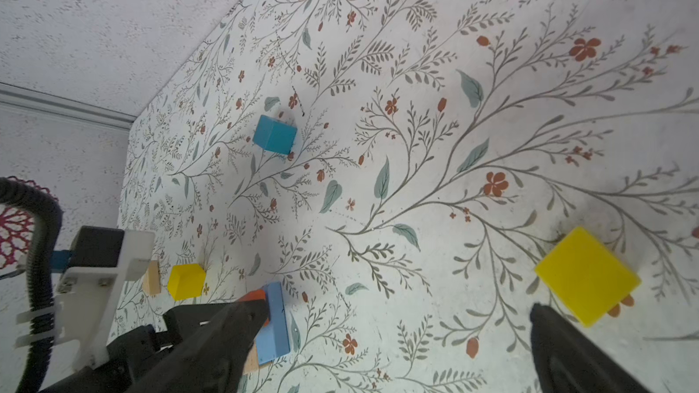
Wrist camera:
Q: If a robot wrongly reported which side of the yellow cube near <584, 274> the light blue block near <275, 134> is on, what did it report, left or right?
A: right
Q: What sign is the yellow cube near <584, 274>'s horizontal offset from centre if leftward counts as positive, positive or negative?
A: negative
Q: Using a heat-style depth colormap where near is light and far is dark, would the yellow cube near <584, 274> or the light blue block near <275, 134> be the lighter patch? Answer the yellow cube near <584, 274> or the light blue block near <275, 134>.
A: the yellow cube
